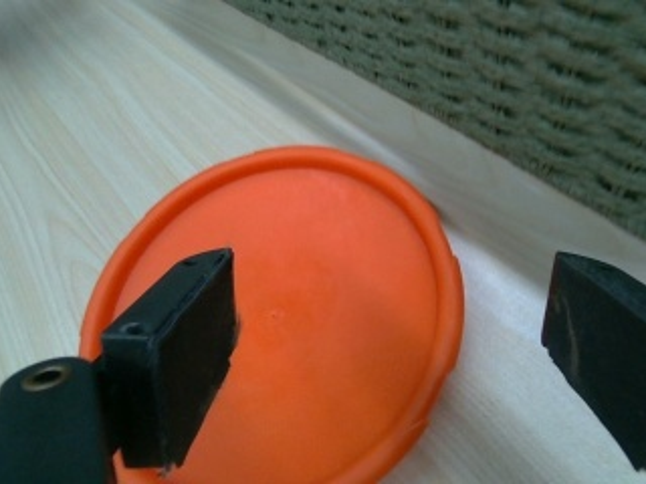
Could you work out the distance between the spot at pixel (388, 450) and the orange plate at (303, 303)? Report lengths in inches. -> The distance is about 2.7 in.
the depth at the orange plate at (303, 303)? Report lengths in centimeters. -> 18.1 cm.
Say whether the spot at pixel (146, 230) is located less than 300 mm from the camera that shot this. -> yes
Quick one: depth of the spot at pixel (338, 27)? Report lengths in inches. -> 9.1 in from the camera.
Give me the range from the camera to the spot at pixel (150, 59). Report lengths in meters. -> Around 0.314 m.
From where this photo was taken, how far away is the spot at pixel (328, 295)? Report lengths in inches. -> Depth: 7.1 in.
